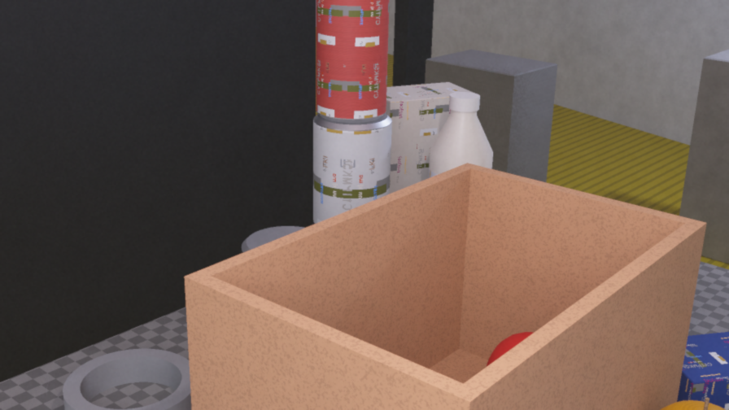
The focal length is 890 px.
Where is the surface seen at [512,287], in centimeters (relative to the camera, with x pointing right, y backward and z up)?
(12.1, -73.1, -6.8)

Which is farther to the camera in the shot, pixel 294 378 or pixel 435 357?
pixel 435 357

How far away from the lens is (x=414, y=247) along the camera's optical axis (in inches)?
27.14

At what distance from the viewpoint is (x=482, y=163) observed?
880mm

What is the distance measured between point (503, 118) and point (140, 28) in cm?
200.1

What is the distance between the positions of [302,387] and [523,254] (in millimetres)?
292

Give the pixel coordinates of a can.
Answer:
(349, 164)

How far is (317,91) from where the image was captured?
821 millimetres

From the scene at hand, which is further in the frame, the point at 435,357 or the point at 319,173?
the point at 319,173

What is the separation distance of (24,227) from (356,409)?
699 millimetres

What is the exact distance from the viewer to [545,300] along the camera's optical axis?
2.340 feet

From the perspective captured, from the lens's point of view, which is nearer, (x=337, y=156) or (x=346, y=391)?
(x=346, y=391)

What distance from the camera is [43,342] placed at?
1.089m

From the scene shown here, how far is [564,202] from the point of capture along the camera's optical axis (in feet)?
2.228

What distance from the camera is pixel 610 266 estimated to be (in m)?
0.668

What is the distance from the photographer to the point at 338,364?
456 mm

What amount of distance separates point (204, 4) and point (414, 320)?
0.606 metres

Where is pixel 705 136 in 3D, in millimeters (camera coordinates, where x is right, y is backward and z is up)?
(1053, -2746, 212)
